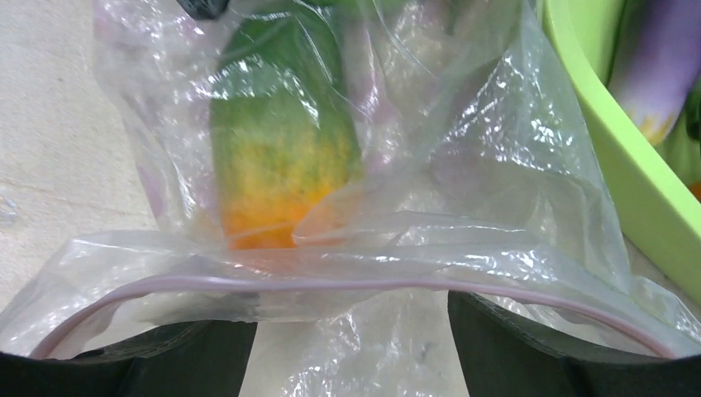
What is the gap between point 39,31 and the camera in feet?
0.547

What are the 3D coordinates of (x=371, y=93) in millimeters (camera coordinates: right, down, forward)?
(7, -52, 169)

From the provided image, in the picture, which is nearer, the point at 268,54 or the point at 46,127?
the point at 268,54

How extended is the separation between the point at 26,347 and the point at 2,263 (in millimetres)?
41

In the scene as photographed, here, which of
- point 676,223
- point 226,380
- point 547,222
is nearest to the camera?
point 226,380

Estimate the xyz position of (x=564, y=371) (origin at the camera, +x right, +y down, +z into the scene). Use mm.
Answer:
(38, 31, 65)

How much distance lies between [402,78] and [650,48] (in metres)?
0.125

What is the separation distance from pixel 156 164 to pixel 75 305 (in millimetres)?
77

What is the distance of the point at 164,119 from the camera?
0.559ft

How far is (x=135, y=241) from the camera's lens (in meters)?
0.174

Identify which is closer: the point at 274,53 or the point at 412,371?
the point at 274,53

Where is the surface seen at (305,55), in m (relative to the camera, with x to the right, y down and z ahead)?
(-0.021, -0.059, 0.144)

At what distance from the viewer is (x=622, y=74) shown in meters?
0.185

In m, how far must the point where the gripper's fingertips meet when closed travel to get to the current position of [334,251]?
0.018

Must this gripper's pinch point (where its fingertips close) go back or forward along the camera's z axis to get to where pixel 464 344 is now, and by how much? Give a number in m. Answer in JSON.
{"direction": "back", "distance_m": 0.025}

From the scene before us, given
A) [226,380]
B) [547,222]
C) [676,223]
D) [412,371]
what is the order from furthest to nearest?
1. [412,371]
2. [547,222]
3. [676,223]
4. [226,380]

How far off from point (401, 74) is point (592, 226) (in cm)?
11.2

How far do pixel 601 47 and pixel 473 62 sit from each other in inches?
3.48

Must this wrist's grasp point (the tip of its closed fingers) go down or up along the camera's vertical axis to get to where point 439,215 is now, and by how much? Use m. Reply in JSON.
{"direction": "up", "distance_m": 0.030}

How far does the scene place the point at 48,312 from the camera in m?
0.167

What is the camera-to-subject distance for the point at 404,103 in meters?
0.175

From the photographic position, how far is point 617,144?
0.119 metres

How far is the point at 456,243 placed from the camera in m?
0.163

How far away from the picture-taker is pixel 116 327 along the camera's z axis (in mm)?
170

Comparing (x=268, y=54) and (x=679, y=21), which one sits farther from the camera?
(x=679, y=21)

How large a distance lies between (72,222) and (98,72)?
7.3cm

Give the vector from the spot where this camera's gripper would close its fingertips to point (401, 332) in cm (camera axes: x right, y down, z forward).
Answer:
(2.6, 3.4, 4.9)
